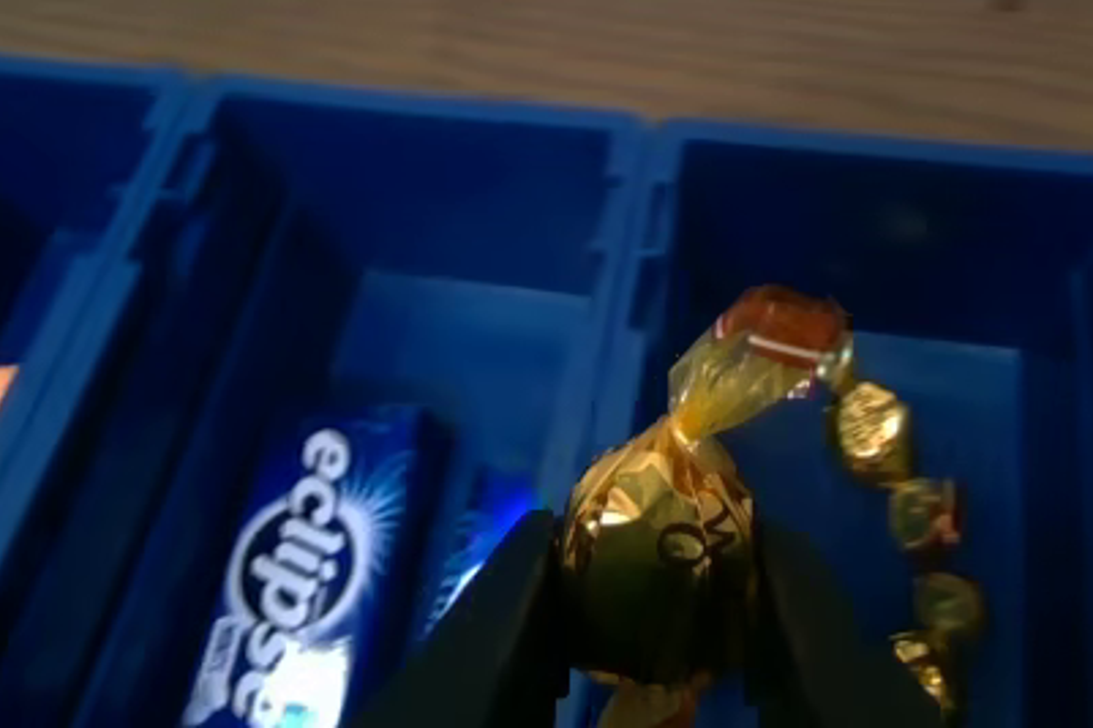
Towing the gold-wrapped candy near column 658, row 513 and the blue candy pack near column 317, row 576 away from the lens together, is the blue candy pack the trailing one? Format: JSON
Answer:
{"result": "no"}
Suppose something hits the gold candy near column 870, row 415 on the side next to the blue candy pack. Does the gold candy near column 870, row 415 move left or right in the image? Format: JSON
Answer:
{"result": "right"}
Scanning the photo from right to left, which object comes up first: the gold candy near column 870, row 415 or the blue candy pack? Format: JSON
Answer:
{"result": "the gold candy"}
Pulled directly away from the camera, would the gold-wrapped candy near column 658, row 513 lead the way ahead of the blue candy pack? Format: JSON
Answer:
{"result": "no"}
